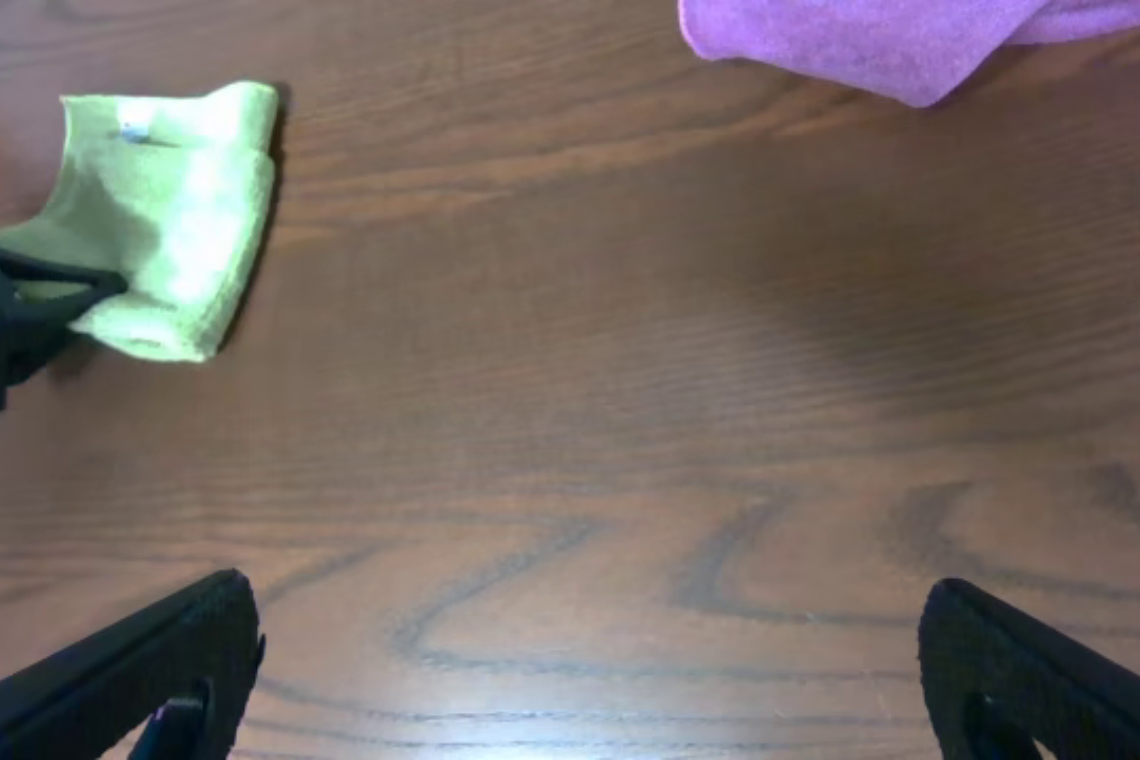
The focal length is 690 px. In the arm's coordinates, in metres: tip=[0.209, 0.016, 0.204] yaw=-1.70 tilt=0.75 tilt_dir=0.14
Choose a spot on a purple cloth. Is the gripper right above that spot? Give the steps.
Purple cloth: pixel (898, 49)
Spot straight below the gripper: (703, 596)
Offset right in the picture ≈ 0.097 m
Offset up in the picture ≈ 0.224 m
Picture right, in the arm's axes = (cos(yaw), sin(yaw)) = (cos(-1.70), sin(-1.70)) = (-0.129, -0.992)
Picture up, in the arm's axes = (-sin(yaw), cos(yaw)) = (0.992, -0.129)
Move = offset right · picture right + offset up · picture up = 0.097 · (-0.129, -0.992) + 0.224 · (0.992, -0.129) = (0.210, -0.125) m
Target = tip + move = (0.209, 0.016) + (0.210, -0.125) = (0.419, -0.109) m
Length of the move = √(0.210² + (-0.125)²) = 0.244 m
Lined up (within 0.02 m)? 0.244 ≥ 0.02, so no
